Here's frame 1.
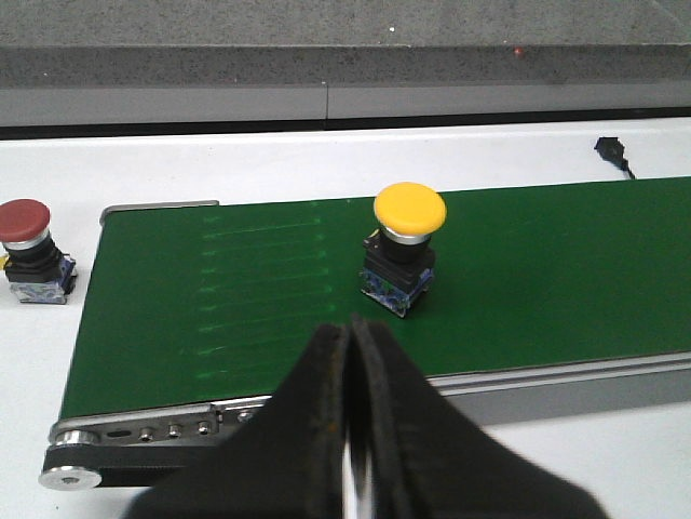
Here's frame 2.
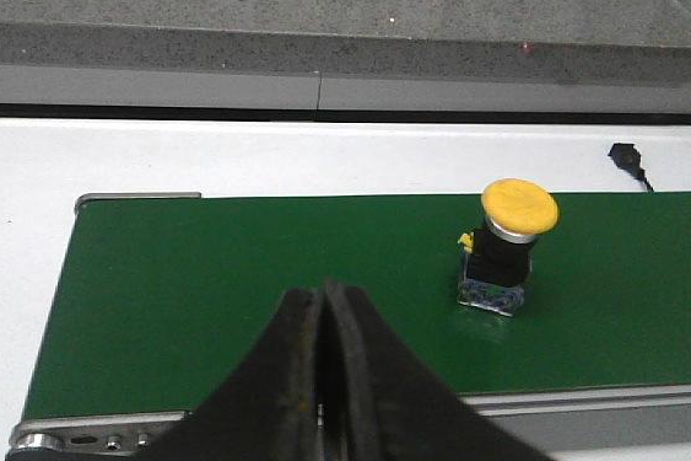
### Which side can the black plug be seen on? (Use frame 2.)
right

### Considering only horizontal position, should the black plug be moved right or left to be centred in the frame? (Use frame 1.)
left

